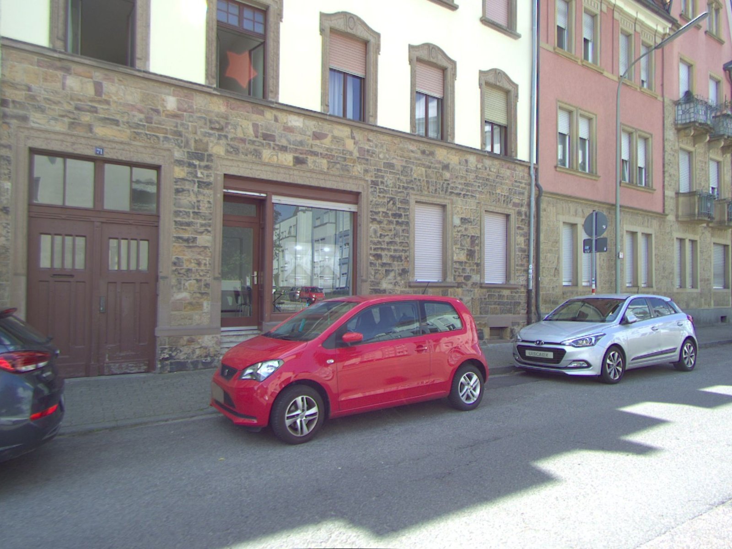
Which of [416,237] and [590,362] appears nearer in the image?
[590,362]

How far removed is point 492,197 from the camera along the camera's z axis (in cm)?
1201

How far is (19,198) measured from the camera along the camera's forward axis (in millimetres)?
6408

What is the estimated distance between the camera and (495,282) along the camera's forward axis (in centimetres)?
1194

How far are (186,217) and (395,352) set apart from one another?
4.63m

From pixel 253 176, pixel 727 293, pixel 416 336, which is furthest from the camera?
pixel 727 293

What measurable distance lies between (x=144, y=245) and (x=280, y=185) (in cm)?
312

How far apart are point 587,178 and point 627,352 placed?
27.8ft

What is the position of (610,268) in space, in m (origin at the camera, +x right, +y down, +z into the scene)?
(8.01, -0.19, 15.18)

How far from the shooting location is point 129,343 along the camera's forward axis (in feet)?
24.3

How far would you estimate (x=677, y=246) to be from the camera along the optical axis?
711 inches

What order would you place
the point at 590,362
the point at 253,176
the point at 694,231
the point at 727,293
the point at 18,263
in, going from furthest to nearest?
the point at 727,293 → the point at 694,231 → the point at 253,176 → the point at 590,362 → the point at 18,263

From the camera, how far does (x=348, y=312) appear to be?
200 inches

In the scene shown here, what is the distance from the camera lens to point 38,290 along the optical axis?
21.9 ft

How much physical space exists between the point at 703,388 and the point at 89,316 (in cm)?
953

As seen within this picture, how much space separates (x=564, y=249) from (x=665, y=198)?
6.40 metres

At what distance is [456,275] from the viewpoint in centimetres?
1125

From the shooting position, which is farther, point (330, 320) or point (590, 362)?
point (590, 362)

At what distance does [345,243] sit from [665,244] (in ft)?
43.3

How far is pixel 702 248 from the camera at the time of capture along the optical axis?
19.1 metres

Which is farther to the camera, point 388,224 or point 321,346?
point 388,224

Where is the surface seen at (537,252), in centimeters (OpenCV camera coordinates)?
(487, -59, 1304)

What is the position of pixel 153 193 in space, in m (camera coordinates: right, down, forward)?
(-3.66, -1.34, 7.62)
